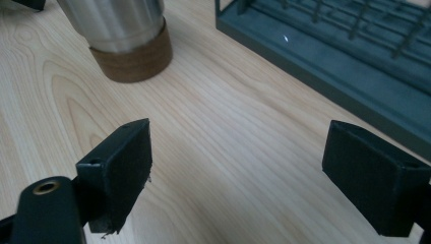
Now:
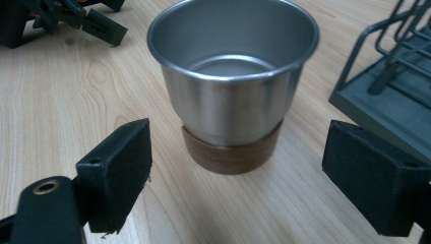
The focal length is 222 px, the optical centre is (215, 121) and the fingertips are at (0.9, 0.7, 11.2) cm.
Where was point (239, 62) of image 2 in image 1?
out of view
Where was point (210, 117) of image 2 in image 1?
[101, 21]
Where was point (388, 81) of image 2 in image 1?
[249, 4]
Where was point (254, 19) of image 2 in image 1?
out of view
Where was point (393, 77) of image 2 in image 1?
[253, 1]
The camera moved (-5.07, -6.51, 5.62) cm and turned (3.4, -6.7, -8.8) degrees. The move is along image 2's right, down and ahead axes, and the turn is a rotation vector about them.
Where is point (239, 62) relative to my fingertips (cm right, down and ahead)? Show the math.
Same point in image 1: out of view, so can't triangulate
Depth by eye ~ 14.6 cm
Right of the camera = (x - centre x) * depth / focal length = (239 - 215) * 14.6 / 222 = 1.6 cm
Down from the camera = (y - centre y) * depth / focal length = (62 - 121) * 14.6 / 222 = -3.9 cm
Offset = (right, down, depth) - fingertips = (1.6, -3.9, 14.6) - (0.9, 0.7, 11.2) = (0.7, -4.6, 3.4) cm
Between the fingers? no
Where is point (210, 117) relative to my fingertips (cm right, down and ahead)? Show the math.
Same point in image 1: (101, 21)
Lens distortion: small
Without the rotation = (101, 21) rotated by (-3.4, 6.7, 8.8) degrees = (149, 28)
Parallax in y = 28 - 117 = -89 px
Pixels from centre = 28 - 121 = -93 px
Depth = (focal length * move down - pixels from centre * move ahead) / parallax = (222 * (-6.51) - (-93) * 5.62) / (-89) = (-1445.22 - (-522.66)) / (-89) = -922.56 / (-89) = 10.4 cm
Right of the camera = (x - centre x) * depth / focal length = (210 - 215) * 10.4 / 222 = -0.2 cm
Down from the camera = (y - centre y) * depth / focal length = (117 - 121) * 10.4 / 222 = -0.2 cm
Offset = (right, down, depth) - fingertips = (-0.2, -0.2, 10.4) - (0.9, 0.7, 11.2) = (-1.1, -0.9, -0.8) cm
Between the fingers? maybe
